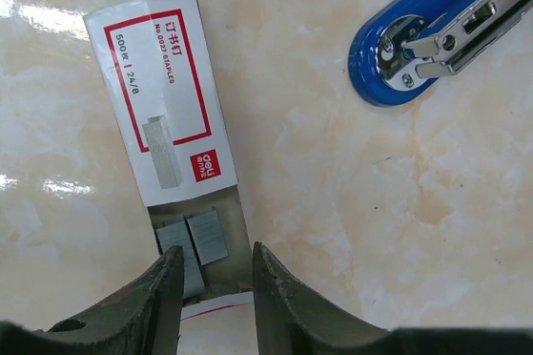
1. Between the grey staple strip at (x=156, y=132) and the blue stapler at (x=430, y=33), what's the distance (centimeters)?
That's roughly 10.3 cm.
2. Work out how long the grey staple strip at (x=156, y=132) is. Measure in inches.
1.0 in or so.
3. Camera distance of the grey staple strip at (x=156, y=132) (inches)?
Roughly 5.2 in.
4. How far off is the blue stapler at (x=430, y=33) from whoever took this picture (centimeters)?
Somewhere near 13.0 cm.
